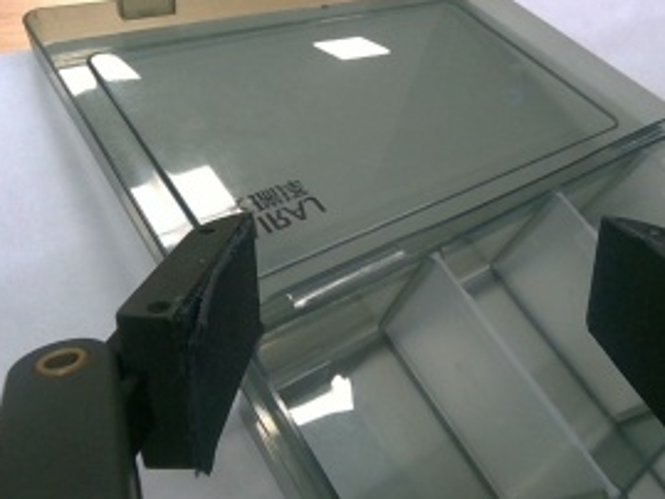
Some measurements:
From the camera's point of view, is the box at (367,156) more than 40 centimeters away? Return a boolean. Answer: False
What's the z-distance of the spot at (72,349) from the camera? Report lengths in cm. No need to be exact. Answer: 8 centimeters
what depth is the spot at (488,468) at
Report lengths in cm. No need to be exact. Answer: 14 centimeters
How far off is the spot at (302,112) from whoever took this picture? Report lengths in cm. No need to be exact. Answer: 20 centimeters
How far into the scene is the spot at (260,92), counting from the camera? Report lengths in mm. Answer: 201 millimeters
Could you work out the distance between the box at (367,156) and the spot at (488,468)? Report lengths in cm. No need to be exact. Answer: 11 centimeters
